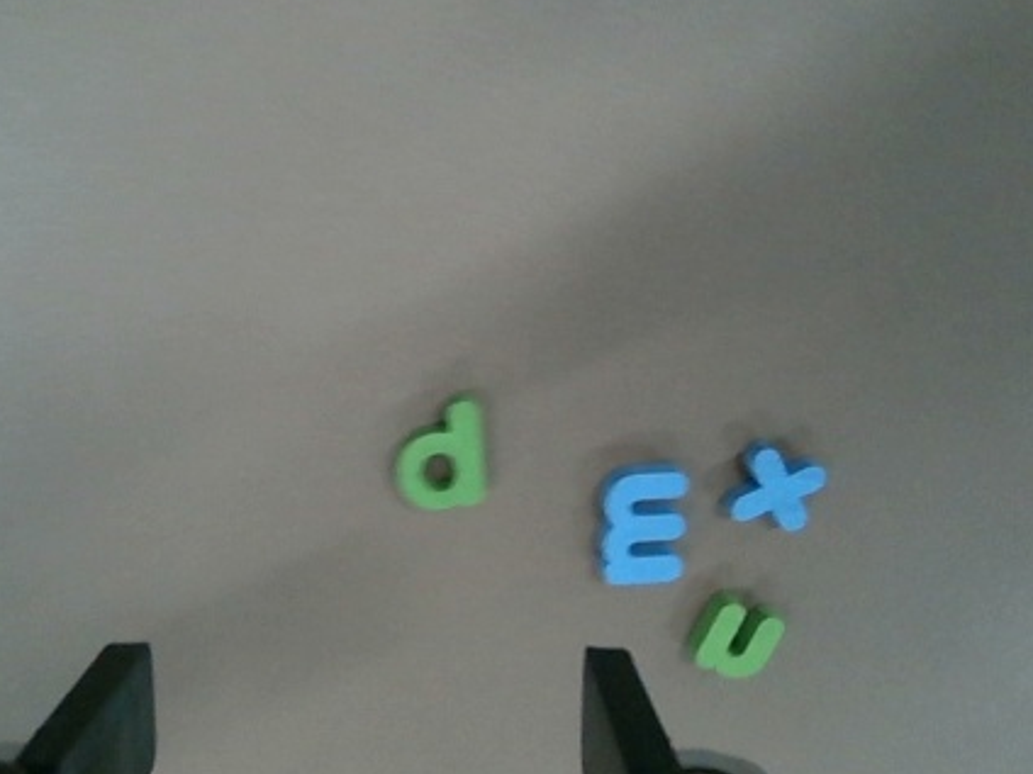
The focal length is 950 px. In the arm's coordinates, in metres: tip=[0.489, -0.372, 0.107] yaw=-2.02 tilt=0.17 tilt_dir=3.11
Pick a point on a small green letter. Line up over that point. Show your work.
Small green letter: at (451, 449)
Going straight down, the gripper lands at: (360, 473)
Error right in the picture ≈ 0.027 m
Error up in the picture ≈ 0.009 m
Picture right, in the arm's axes = (cos(yaw), sin(yaw)) = (cos(-2.02), sin(-2.02)) = (-0.434, -0.901)
Picture up, in the arm's axes = (-sin(yaw), cos(yaw)) = (0.901, -0.434)
Move = error right × picture right + error up × picture up = 0.027 × (-0.434, -0.901) + 0.009 × (0.901, -0.434) = (-0.004, -0.028) m
New position = tip + move = (0.489, -0.372) + (-0.004, -0.028) = (0.485, -0.400) m
Distance to move = √((-0.004)² + (-0.028)²) = 0.028 m
Lined up to begin with (within 0.02 m)? 0.028 ≥ 0.02, so no
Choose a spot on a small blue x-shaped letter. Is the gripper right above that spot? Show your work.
Small blue x-shaped letter: at (783, 485)
Going straight down, the gripper lands at: (360, 473)
Error right in the picture ≈ 0.126 m
Error up in the picture ≈ -0.007 m
Picture right, in the arm's axes = (cos(yaw), sin(yaw)) = (cos(-2.02), sin(-2.02)) = (-0.434, -0.901)
Picture up, in the arm's axes = (-sin(yaw), cos(yaw)) = (0.901, -0.434)
Move = error right × picture right + error up × picture up = 0.126 × (-0.434, -0.901) + (-0.007) × (0.901, -0.434) = (-0.061, -0.110) m
New position = tip + move = (0.489, -0.372) + (-0.061, -0.110) = (0.428, -0.482) m
Distance to move = √((-0.061)² + (-0.110)²) = 0.126 m
Lined up (within 0.02 m)? 0.126 ≥ 0.02, so no
